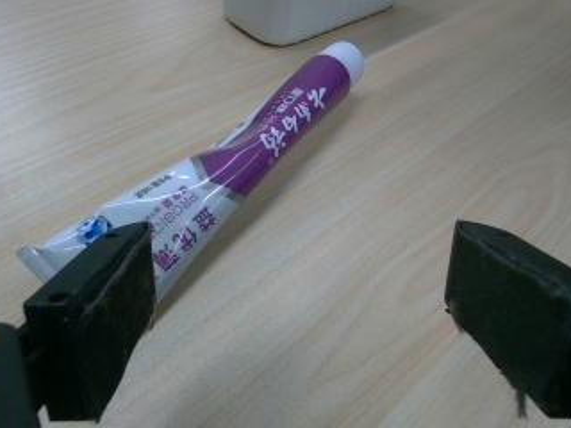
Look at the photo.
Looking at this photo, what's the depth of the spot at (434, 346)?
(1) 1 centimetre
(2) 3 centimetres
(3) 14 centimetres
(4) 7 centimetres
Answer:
3
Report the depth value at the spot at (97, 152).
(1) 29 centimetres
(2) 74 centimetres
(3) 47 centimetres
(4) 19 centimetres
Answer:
4
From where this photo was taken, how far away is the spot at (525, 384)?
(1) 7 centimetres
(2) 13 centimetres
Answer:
1
